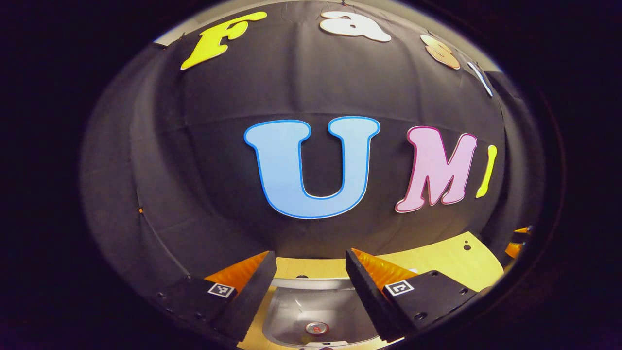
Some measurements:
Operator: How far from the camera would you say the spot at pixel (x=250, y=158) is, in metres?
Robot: I'd estimate 0.371 metres.
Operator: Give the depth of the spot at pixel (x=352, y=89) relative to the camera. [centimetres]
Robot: Somewhere near 30.7 centimetres.
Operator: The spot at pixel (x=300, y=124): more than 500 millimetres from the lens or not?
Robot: No.
